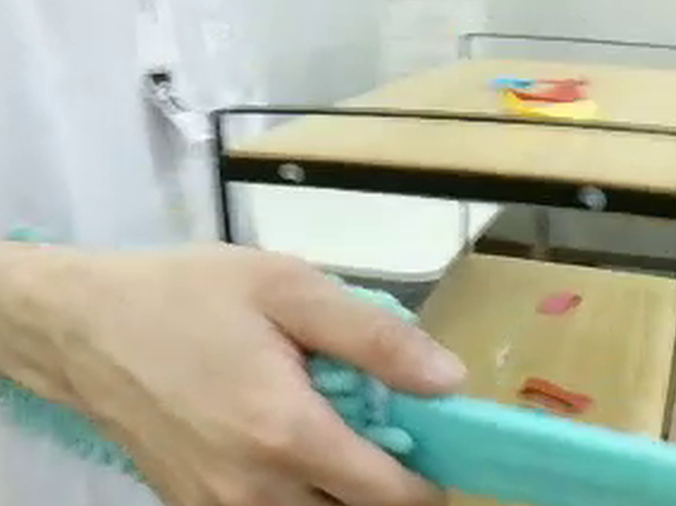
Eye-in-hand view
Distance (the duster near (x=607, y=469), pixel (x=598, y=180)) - 0.134 m
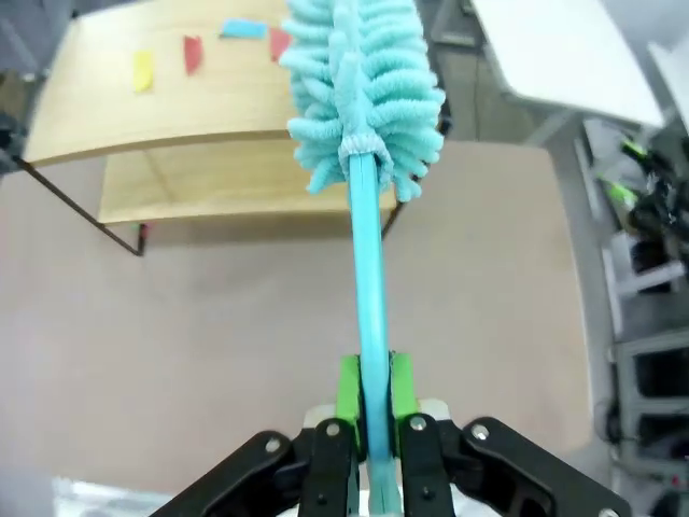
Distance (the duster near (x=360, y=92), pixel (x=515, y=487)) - 0.129 m
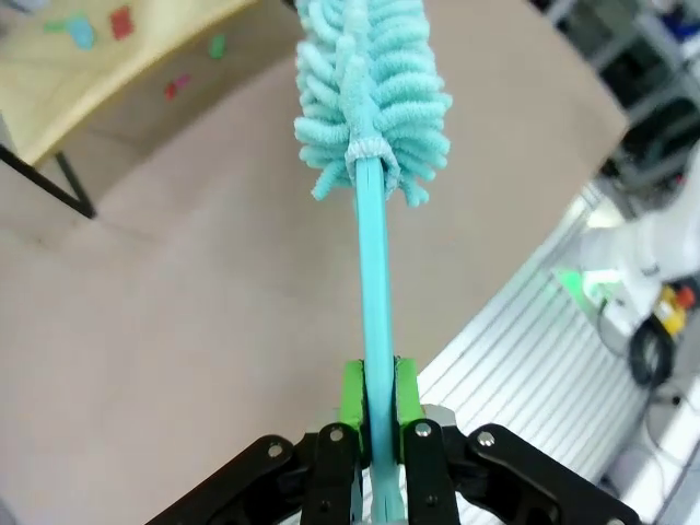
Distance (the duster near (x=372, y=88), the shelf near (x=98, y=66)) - 0.307 m
